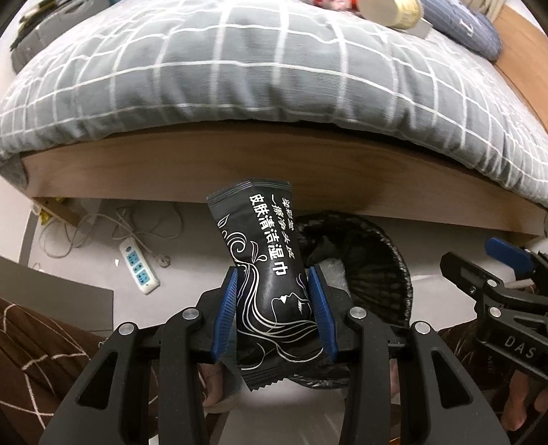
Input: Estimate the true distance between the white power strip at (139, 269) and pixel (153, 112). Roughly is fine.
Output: 50 cm
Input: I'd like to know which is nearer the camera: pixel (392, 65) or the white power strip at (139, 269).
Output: Pixel (392, 65)
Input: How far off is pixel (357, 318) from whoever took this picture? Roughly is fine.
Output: 7 cm
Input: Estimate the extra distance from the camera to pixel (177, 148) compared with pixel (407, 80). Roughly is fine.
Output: 9 cm
